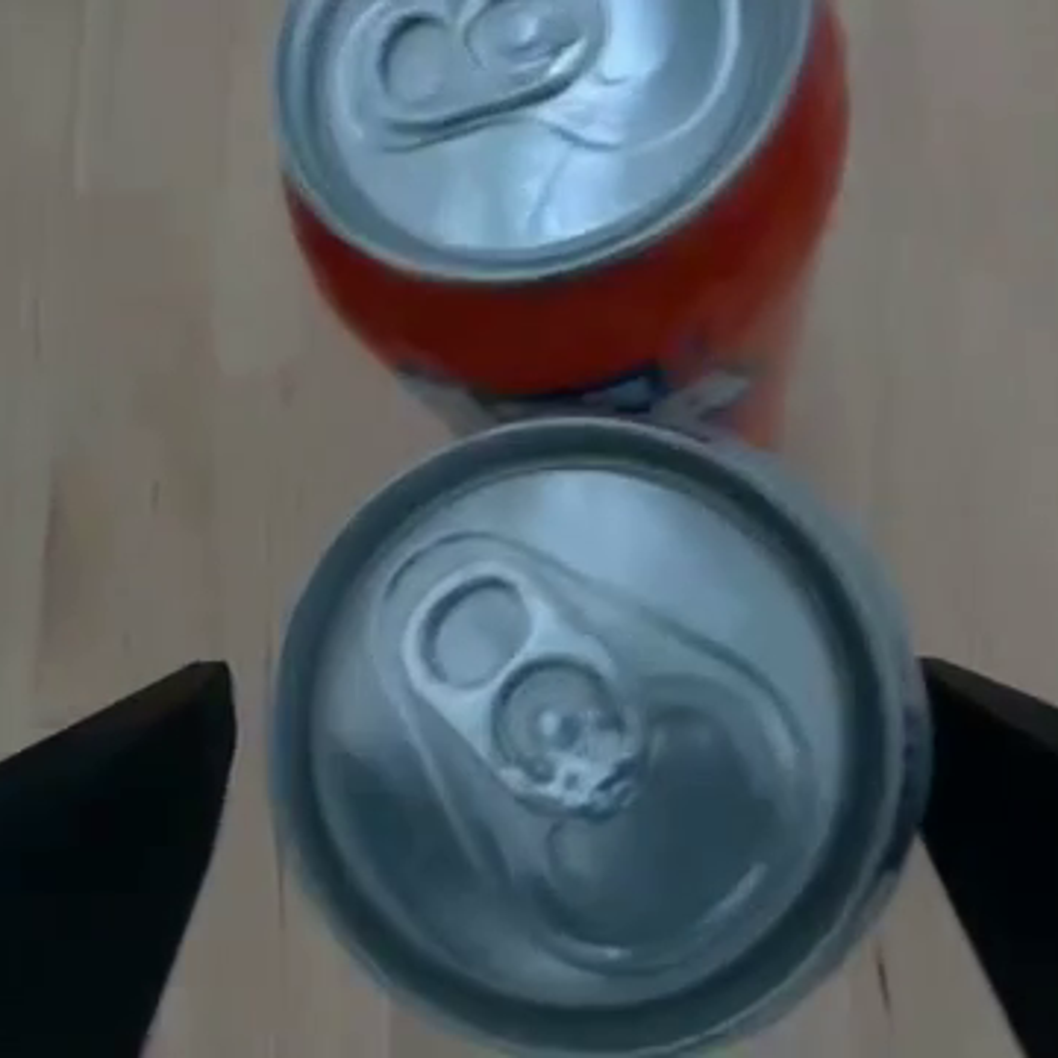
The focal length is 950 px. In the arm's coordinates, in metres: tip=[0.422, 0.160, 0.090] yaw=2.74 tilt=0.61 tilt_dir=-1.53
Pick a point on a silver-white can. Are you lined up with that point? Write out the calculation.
Silver-white can: at (589, 733)
Where the gripper would land if lowered vertically: (544, 696)
Offset right in the picture ≈ 0.010 m
Offset up in the picture ≈ -0.003 m
Picture right, in the arm's axes = (cos(yaw), sin(yaw)) = (cos(2.74), sin(2.74)) = (-0.920, 0.391)
Picture up, in the arm's axes = (-sin(yaw), cos(yaw)) = (-0.391, -0.920)
Move = offset right · picture right + offset up · picture up = 0.010 · (-0.920, 0.391) + (-0.003) · (-0.391, -0.920) = (-0.008, 0.007) m
New position = tip + move = (0.422, 0.160) + (-0.008, 0.007) = (0.414, 0.167) m
Distance to move = √((-0.008)² + 0.007²) = 0.011 m
Lined up (within 0.02 m)? 0.011 < 0.02, so yes
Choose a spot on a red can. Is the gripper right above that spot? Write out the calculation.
Red can: at (565, 177)
Where the gripper would land if lowered vertically: (544, 696)
Offset right in the picture ≈ 0.009 m
Offset up in the picture ≈ 0.047 m
Picture right, in the arm's axes = (cos(yaw), sin(yaw)) = (cos(2.74), sin(2.74)) = (-0.920, 0.391)
Picture up, in the arm's axes = (-sin(yaw), cos(yaw)) = (-0.391, -0.920)
Move = offset right · picture right + offset up · picture up = 0.009 · (-0.920, 0.391) + 0.047 · (-0.391, -0.920) = (-0.027, -0.040) m
New position = tip + move = (0.422, 0.160) + (-0.027, -0.040) = (0.395, 0.120) m
Distance to move = √((-0.027)² + (-0.040)²) = 0.048 m
Lined up (within 0.02 m)? 0.048 ≥ 0.02, so no
